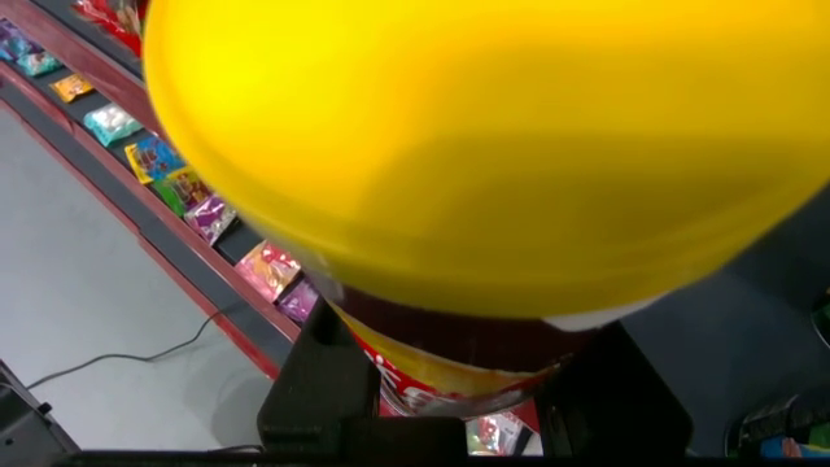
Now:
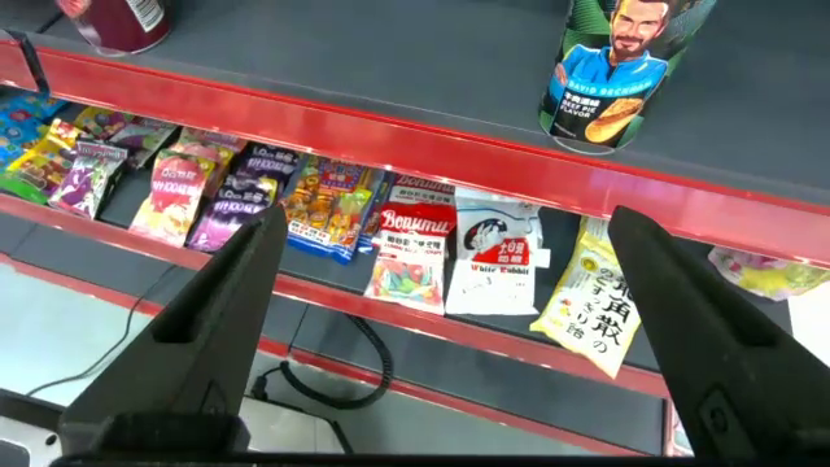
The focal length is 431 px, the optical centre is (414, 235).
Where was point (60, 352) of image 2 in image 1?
[140, 330]
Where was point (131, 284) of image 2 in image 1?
[218, 296]
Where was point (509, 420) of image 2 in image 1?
out of view
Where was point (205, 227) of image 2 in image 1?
[299, 293]
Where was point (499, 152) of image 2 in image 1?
out of view
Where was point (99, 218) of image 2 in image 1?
[215, 247]
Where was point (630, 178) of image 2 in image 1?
out of view
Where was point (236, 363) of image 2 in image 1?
on the gripper
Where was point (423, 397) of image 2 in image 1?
out of view
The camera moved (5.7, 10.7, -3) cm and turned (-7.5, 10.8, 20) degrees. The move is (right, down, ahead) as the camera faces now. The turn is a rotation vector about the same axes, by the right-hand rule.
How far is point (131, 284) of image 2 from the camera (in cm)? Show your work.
In image 1: (218, 296)
Lens distortion: small
Without the rotation = (218, 296) rotated by (7.5, -10.8, -20) degrees = (144, 327)
Disparity in y = 327 - 284 = 43 px
Pixels from centre = 327 - 235 = 92 px
Depth = (focal length × move down - pixels from centre × move ahead) / disparity = (431 × 10.7 - 92 × (-3)) / 43 = (4611.7 - (-276)) / 43 = 4887.7 / 43 = 113.7 cm
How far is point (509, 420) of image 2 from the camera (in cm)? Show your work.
In image 1: out of view, so can't triangulate
Depth ≈ 99.4 cm
